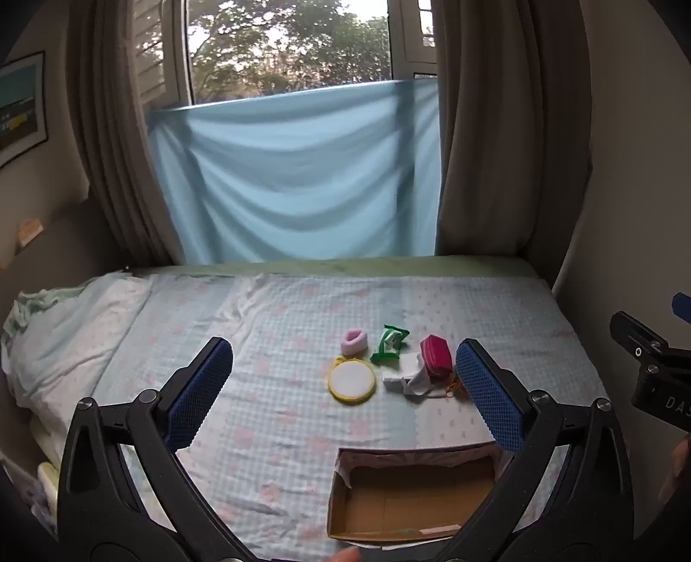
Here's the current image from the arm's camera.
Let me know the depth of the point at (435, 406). 50.5 cm.
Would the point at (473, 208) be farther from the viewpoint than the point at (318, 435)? Yes.
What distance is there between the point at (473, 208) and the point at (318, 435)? 82.0 cm.
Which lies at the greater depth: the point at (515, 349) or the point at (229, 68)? The point at (229, 68).
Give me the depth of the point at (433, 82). 77.3 cm.
